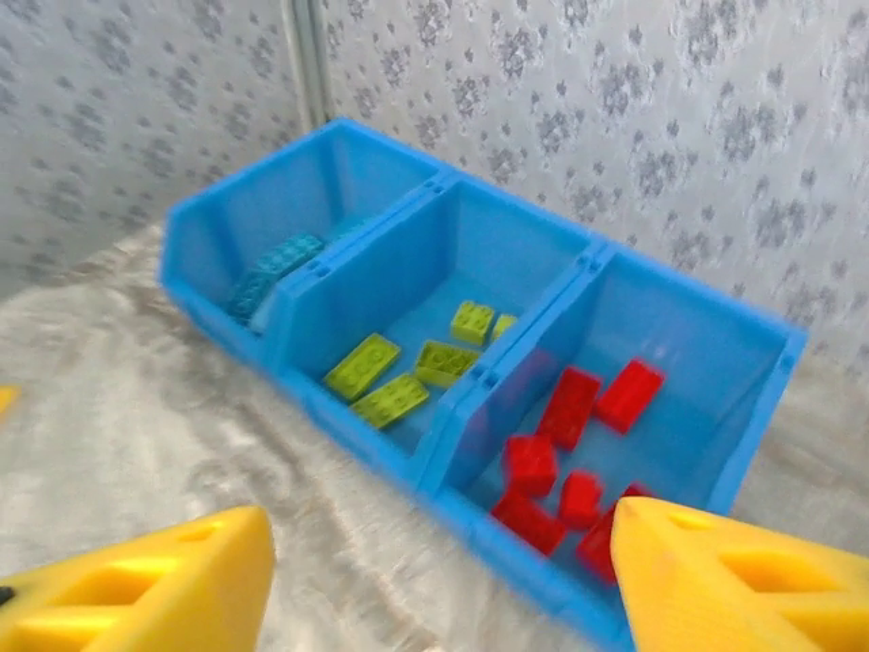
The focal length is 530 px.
For someone standing across from the camera and looking straight back at it, is the red lego at (638,383) to the right or left of the lime brick at (367,363)? Answer: left
A person stands across from the camera looking straight at it. To that person, is the lime brick at (367,363) on the left or right side of the red lego at (638,383)? Answer: right
